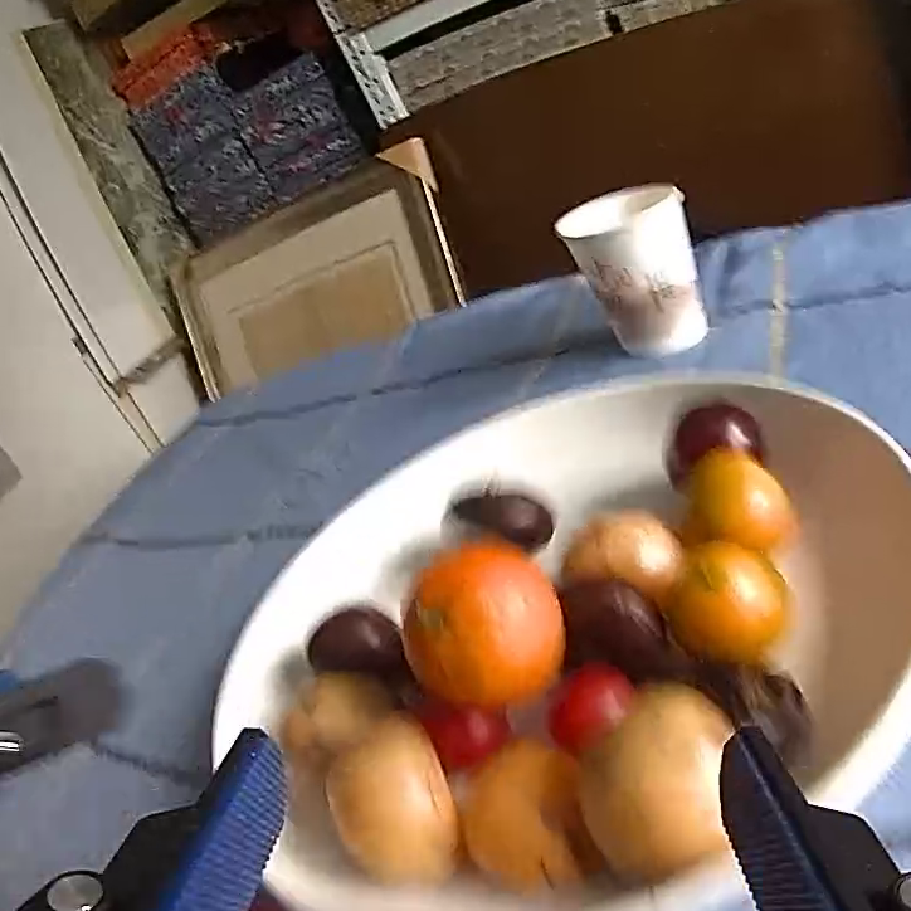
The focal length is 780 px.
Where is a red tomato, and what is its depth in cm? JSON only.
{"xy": [595, 696], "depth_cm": 21.4}
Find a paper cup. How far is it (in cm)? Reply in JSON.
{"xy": [629, 242], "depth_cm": 39.2}
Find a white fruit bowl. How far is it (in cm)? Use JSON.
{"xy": [867, 565], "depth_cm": 22.8}
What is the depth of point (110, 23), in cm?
128.2
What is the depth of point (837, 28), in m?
0.886
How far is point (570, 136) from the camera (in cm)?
114.8
